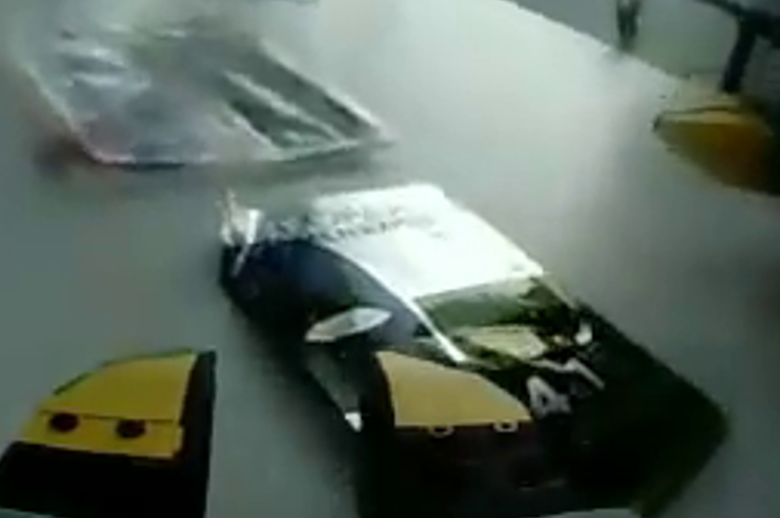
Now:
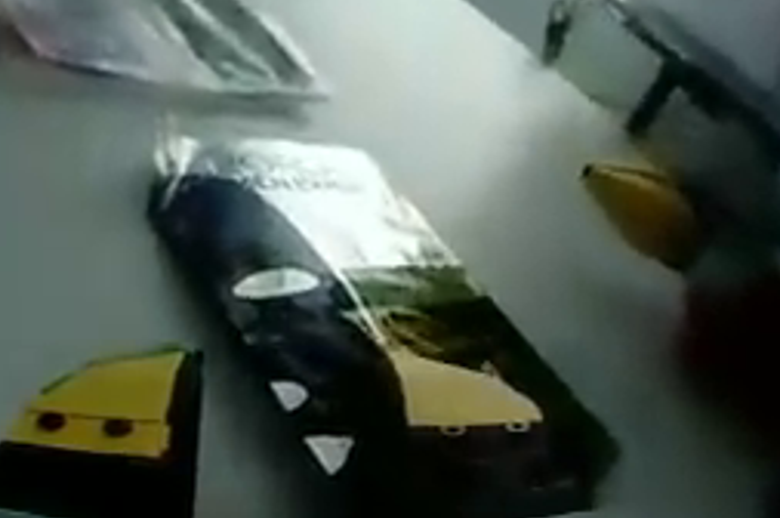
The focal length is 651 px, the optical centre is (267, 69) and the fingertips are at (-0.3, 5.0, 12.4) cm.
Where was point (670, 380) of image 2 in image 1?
out of view
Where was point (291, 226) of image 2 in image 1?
[359, 269]
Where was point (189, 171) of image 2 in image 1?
[257, 238]
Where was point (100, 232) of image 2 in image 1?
[175, 309]
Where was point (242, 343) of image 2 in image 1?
[318, 386]
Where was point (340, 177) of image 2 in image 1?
[408, 213]
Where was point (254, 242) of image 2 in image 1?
[324, 290]
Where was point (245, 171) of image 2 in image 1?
[310, 228]
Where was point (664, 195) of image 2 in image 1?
[741, 123]
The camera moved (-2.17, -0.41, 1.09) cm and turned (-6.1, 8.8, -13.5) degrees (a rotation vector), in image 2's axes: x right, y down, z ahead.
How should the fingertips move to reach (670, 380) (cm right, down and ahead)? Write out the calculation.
Match in image 1: out of view, so can't triangulate
Estimated depth ≈ 23.4 cm
Right of the camera ≈ 18.8 cm
Down from the camera ≈ 14.5 cm
Offset = (right, down, depth) − fingertips = (18.8, 14.5, 23.4) − (-0.3, 5.0, 12.4) = (19.1, 9.5, 11.0) cm
Is that point where the fingertips would close? no
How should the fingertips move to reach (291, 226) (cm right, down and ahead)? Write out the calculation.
Match in image 1: (359, 269)
Lens distortion: small
Corrected for the turn = (359, 269) rotated by (6.1, -8.8, 13.5) degrees = (219, 199)
Parallax in x = 219 − 291 = -72 px
Pixels from centre = 219 − 267 = -48 px
Depth = (focal length × move right − pixels from centre × move ahead) ÷ parallax = (651 × (-2.17) − (-48) × 1.09) ÷ (-72) = (-1412.67 − (-52.32)) ÷ (-72) = -1360.35 ÷ (-72) = 18.9 cm
Right of the camera = (x − centre x) × depth ÷ focal length = (291 − 267) × 18.9 ÷ 651 = 0.7 cm
Down from the camera = (y − centre y) × depth ÷ focal length = (226 − 69) × 18.9 ÷ 651 = 4.6 cm
Offset = (right, down, depth) − fingertips = (0.7, 4.6, 18.9) − (-0.3, 5.0, 12.4) = (1.0, -0.4, 6.5) cm
Is that point where the fingertips would close? no
